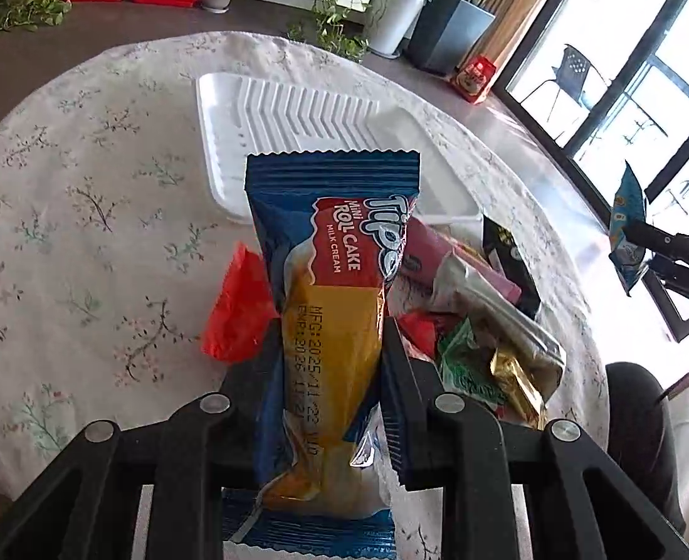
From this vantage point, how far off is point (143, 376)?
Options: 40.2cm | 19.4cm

19.4cm

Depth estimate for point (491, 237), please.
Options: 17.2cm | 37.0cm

37.0cm

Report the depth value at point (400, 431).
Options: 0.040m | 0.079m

0.079m

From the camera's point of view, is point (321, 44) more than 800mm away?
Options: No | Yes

Yes

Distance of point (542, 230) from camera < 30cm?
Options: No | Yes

No

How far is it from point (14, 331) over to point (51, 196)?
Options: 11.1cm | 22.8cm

11.1cm

